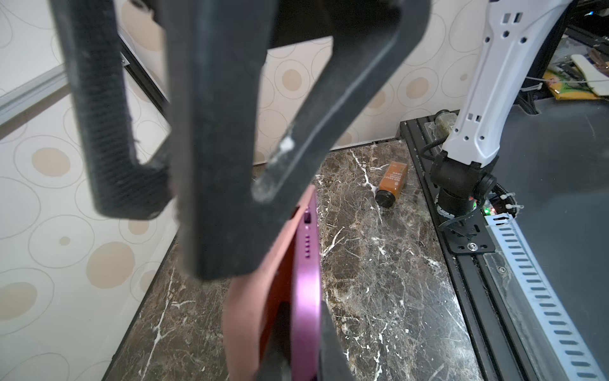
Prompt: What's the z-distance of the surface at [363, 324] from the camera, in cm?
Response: 37.5 centimeters

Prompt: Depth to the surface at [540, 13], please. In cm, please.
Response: 21.9 centimeters

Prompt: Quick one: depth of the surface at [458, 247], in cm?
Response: 39.5 centimeters

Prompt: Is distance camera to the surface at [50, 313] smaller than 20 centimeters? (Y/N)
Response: N

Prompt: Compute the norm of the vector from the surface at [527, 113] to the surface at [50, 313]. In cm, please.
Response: 115.4 centimeters

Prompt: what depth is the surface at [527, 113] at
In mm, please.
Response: 534 millimeters

